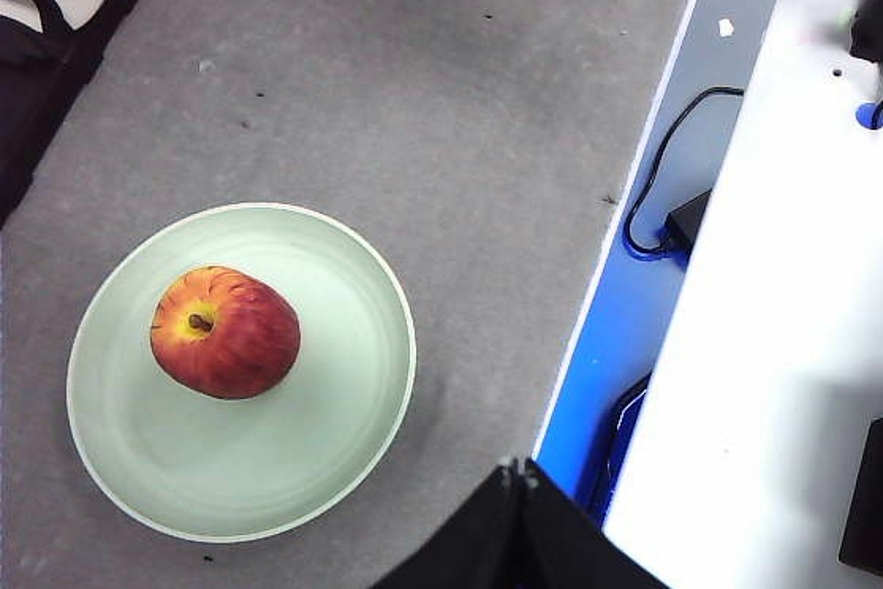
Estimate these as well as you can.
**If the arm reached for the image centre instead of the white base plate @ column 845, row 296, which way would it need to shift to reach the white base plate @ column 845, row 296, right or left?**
right

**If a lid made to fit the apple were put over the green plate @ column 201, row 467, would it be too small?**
yes

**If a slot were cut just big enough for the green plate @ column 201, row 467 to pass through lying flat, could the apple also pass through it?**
yes

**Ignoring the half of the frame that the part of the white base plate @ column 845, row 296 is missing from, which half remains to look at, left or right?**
right

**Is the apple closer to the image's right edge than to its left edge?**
no

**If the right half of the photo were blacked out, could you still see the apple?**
yes

